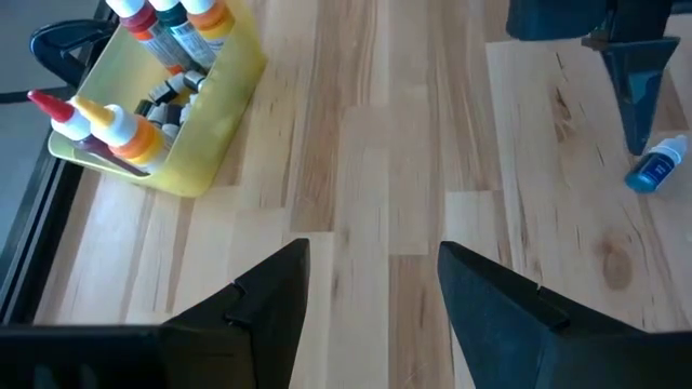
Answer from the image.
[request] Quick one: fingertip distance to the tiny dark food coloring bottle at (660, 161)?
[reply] 0.244 m
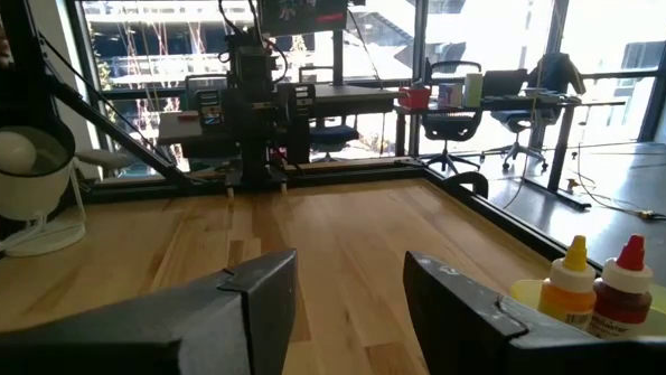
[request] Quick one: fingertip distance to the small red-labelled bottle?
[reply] 0.261 m
